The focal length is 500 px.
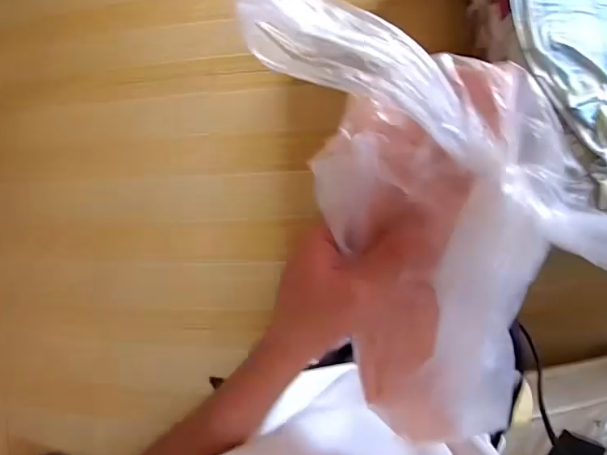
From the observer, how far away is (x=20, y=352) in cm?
147.1

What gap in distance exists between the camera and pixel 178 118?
1516 mm

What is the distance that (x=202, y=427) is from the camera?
1.121ft

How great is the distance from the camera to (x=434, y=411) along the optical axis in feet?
1.063

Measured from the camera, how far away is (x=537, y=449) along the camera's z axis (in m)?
0.883

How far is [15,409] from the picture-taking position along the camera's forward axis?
1.497 meters
